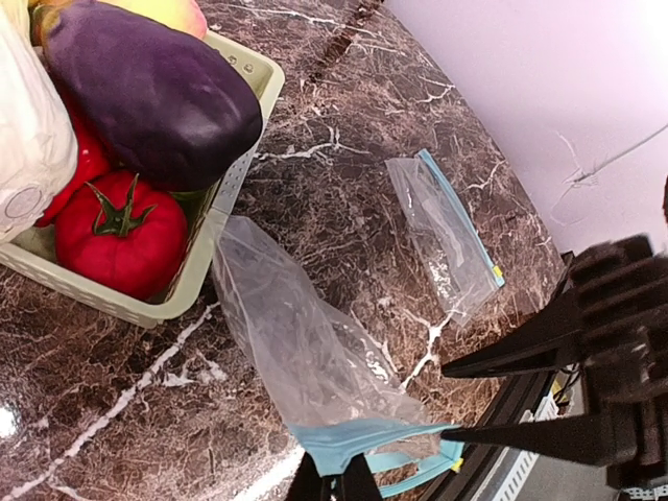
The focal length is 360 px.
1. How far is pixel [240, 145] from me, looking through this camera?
Roughly 16 cm.
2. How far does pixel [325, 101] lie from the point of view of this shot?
Estimated at 39 cm.
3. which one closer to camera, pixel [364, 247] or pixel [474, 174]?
Pixel [364, 247] is the nearer one.
